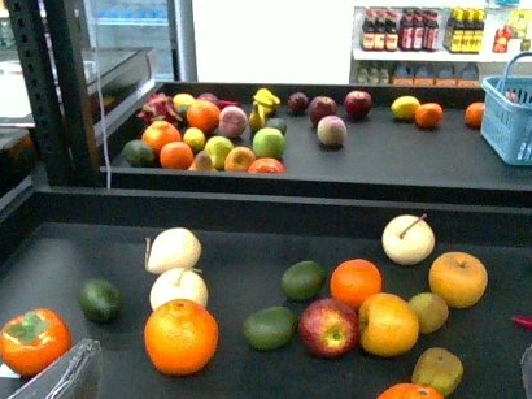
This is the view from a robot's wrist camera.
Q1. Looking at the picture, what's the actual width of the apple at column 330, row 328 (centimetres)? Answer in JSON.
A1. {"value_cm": 8}

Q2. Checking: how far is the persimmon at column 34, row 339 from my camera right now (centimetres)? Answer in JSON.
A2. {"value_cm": 67}

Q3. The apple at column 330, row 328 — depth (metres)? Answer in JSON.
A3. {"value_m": 0.70}

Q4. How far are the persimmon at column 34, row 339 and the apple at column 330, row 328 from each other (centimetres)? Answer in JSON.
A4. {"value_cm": 39}

